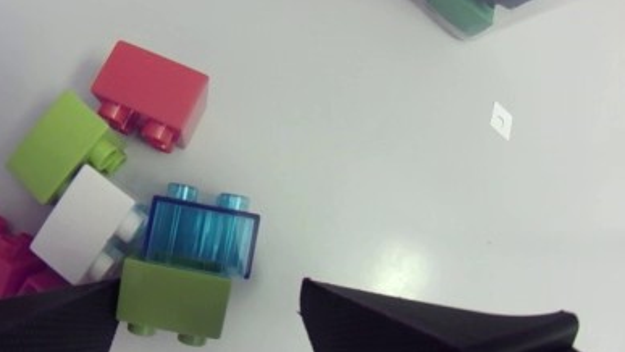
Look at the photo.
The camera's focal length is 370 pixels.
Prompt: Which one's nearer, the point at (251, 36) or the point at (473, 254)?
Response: point at (251, 36)

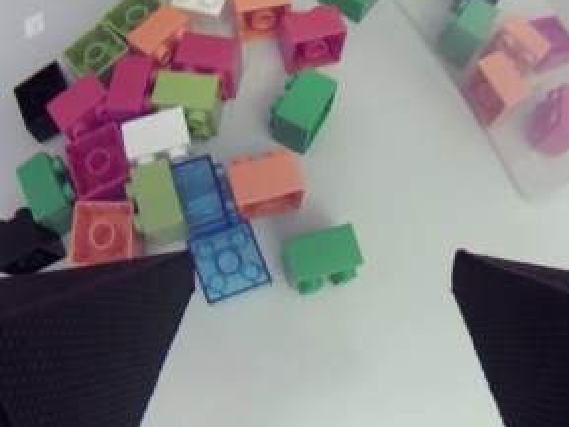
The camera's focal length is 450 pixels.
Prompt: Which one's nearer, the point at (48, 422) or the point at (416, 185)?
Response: point at (48, 422)

